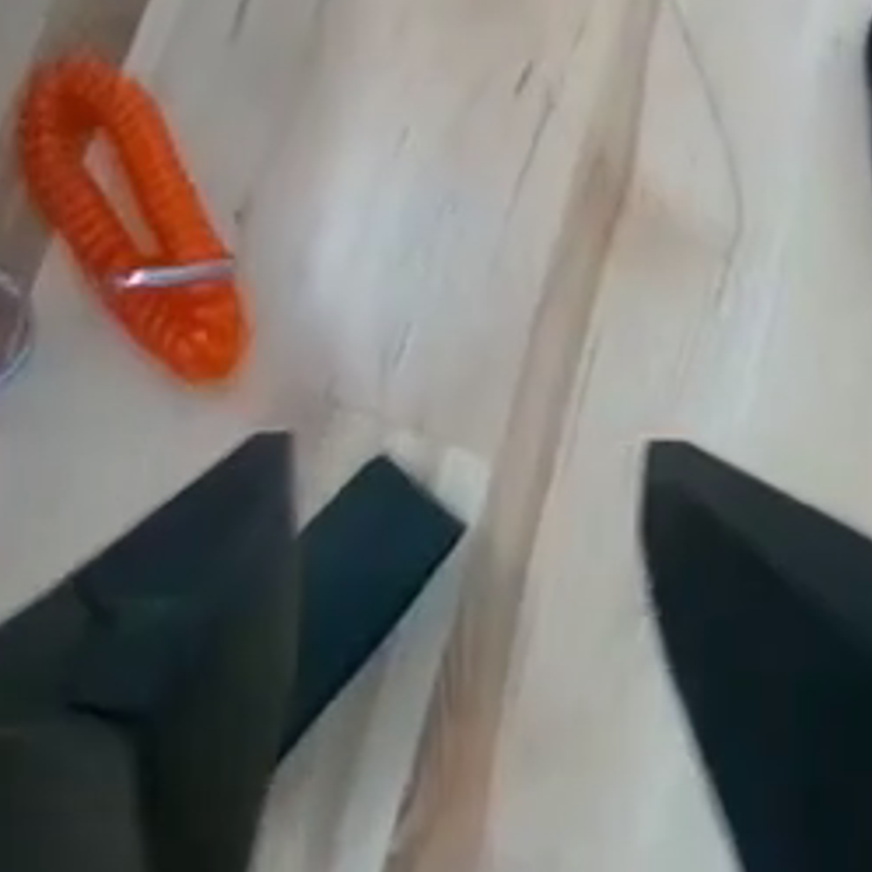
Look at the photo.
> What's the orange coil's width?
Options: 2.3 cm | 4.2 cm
2.3 cm
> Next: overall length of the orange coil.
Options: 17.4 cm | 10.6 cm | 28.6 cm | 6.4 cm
6.4 cm
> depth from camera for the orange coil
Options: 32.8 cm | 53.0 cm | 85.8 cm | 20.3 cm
20.3 cm
